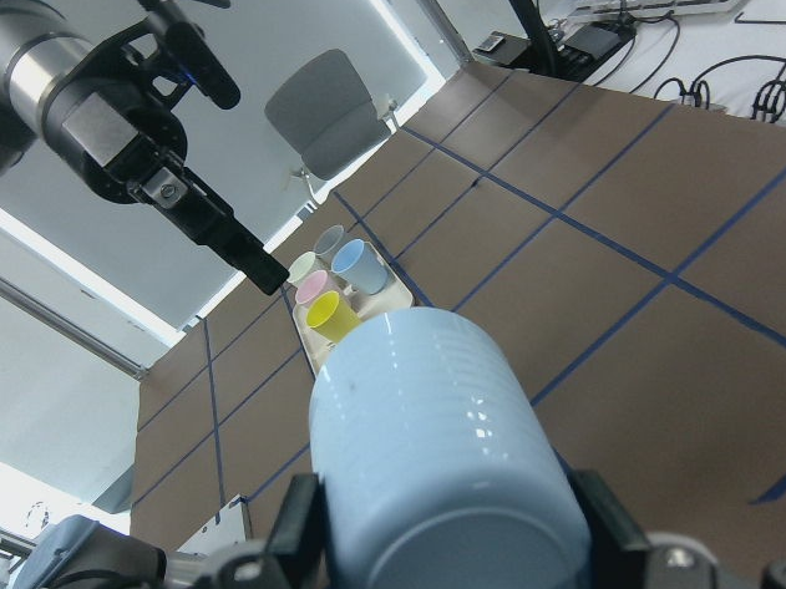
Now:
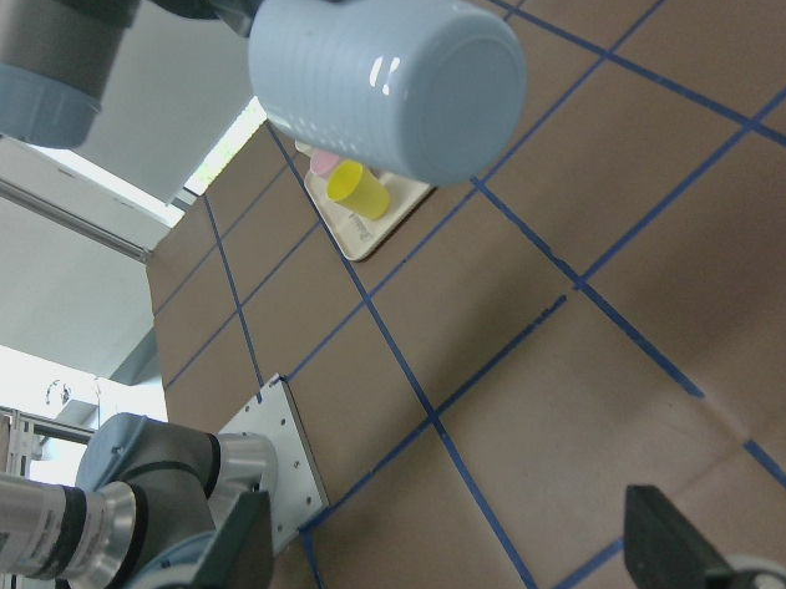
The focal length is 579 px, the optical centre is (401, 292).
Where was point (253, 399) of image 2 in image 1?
[212, 519]
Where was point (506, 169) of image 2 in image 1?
[467, 308]
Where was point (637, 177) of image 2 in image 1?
[576, 319]
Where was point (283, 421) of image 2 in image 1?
[235, 543]
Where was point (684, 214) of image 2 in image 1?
[614, 354]
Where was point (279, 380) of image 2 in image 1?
[239, 501]
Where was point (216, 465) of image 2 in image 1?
[157, 581]
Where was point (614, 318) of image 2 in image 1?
hidden
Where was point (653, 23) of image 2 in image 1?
[597, 189]
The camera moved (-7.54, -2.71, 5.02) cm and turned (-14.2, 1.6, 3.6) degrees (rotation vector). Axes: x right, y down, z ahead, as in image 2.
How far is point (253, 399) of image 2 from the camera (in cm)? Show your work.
In image 1: (212, 519)
Lens distortion: small
Corrected for the turn = (212, 519) rotated by (14.2, -1.6, -3.6) degrees = (216, 378)
Disparity in x = 216 − 253 = -37 px
Pixels from centre = 216 − 401 = -185 px
Depth = (focal length × move right − pixels from centre × move ahead) ÷ disparity = (579 × (-7.54) − (-185) × 5.02) ÷ (-37) = (-4365.66 − (-928.7)) ÷ (-37) = -3436.96 ÷ (-37) = 92.9 cm
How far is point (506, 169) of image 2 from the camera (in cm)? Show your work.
In image 1: (467, 308)
Lens distortion: small
Corrected for the turn = (467, 308) rotated by (14.2, -1.6, -3.6) degrees = (448, 159)
Disparity in x = 448 − 506 = -58 px
Pixels from centre = 448 − 401 = 47 px
Depth = (focal length × move right − pixels from centre × move ahead) ÷ disparity = (579 × (-7.54) − 47 × 5.02) ÷ (-58) = (-4365.66 − 235.94) ÷ (-58) = -4601.6 ÷ (-58) = 79.3 cm
